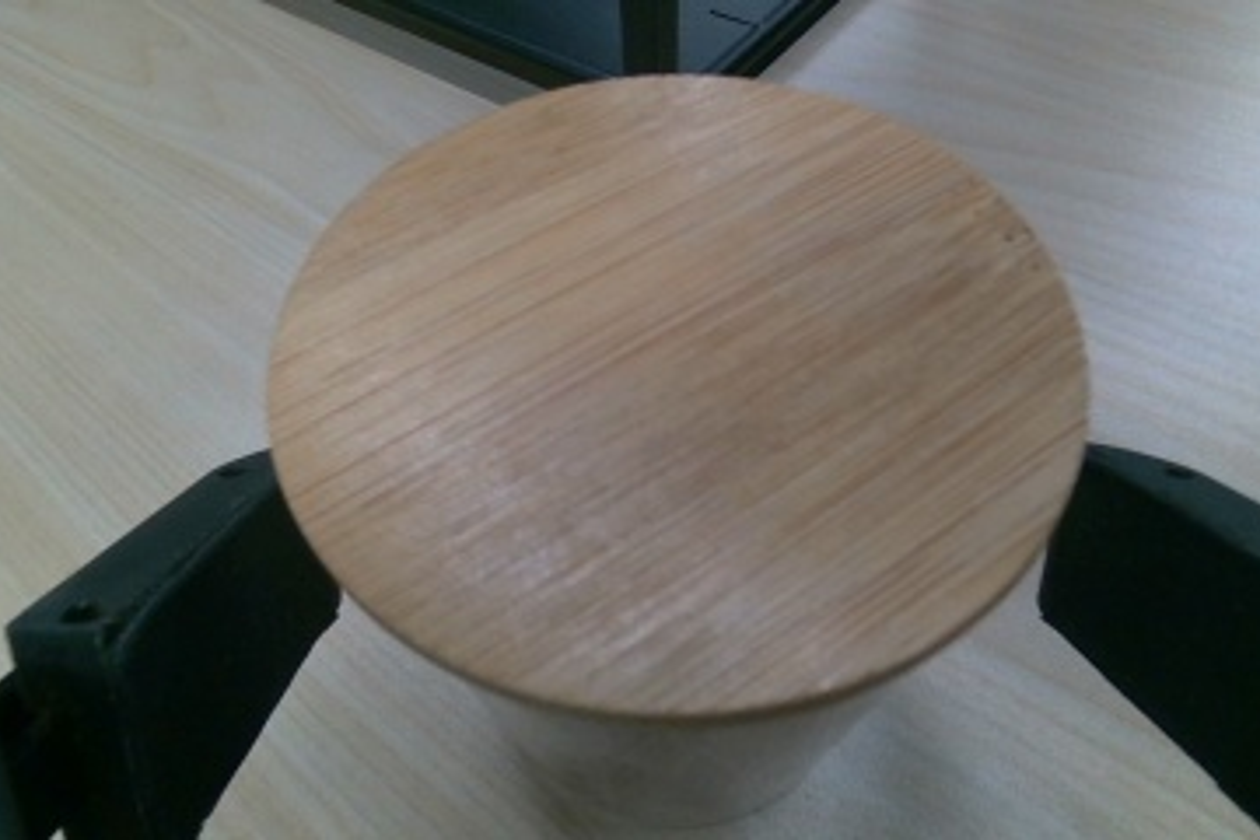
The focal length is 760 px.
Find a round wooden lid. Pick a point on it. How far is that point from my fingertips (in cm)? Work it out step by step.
Where the fingertips would meet: at (678, 463), depth ≈ 11.2 cm
Round wooden lid: at (677, 376), depth ≈ 6.0 cm
Forward = object depth − fingertip depth = 6.0 − 11.2 = -5.2 cm
Right of the fingertips ≈ -0.4 cm
Down from the fingertips ≈ -1.0 cm
Distance = √(forward² + right² + down²) = √((-5.2)² + (-0.4)² + (-1.0)²) = 5.3 cm
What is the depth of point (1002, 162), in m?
0.199
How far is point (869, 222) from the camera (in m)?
0.069
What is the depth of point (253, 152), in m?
0.219
